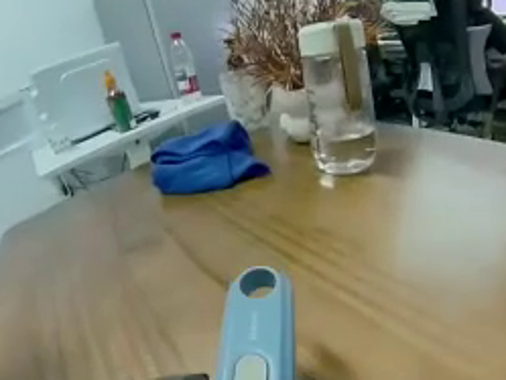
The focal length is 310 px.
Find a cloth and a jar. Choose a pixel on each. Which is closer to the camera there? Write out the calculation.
Cloth: at (212, 159), depth ≈ 40.0 cm
Jar: at (338, 90), depth ≈ 28.5 cm
Compare the depths: 28.5 < 40.0
Closer: jar
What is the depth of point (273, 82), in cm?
43.1
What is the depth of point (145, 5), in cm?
115.4
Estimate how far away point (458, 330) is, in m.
0.15
